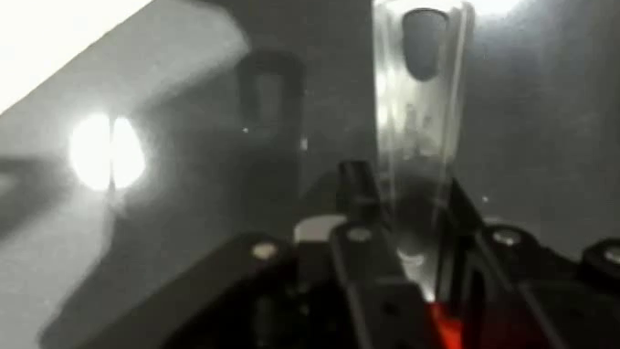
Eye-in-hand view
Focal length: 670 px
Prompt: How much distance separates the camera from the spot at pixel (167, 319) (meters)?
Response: About 0.102 m

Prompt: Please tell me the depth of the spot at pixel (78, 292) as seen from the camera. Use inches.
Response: About 8.4 in

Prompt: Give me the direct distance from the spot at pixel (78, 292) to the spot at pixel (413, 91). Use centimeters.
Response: About 13.0 cm

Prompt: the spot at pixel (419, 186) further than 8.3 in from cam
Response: Nope

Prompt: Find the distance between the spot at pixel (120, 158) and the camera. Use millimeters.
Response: About 210 mm

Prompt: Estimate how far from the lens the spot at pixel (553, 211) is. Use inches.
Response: About 8.7 in

